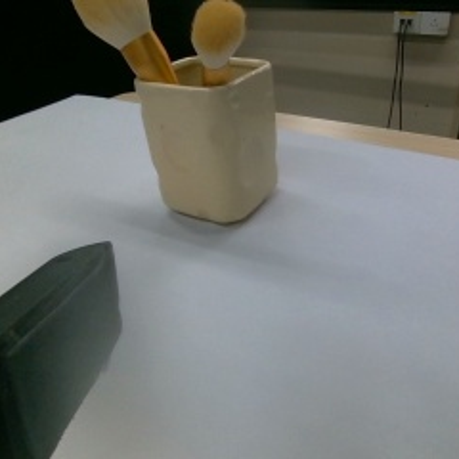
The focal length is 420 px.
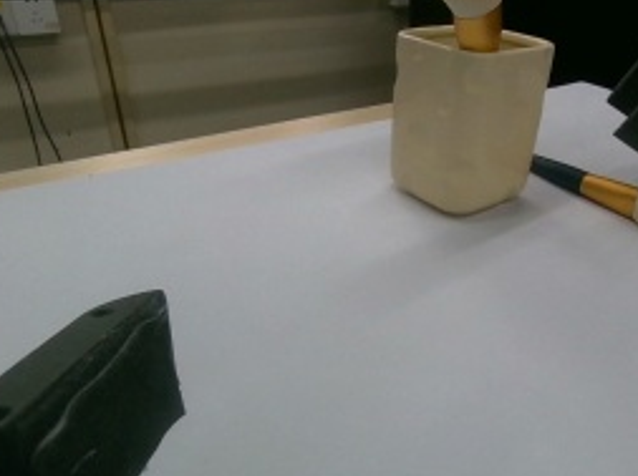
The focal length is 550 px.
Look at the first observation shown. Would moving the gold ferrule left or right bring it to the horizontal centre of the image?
right
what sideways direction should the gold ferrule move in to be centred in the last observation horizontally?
left
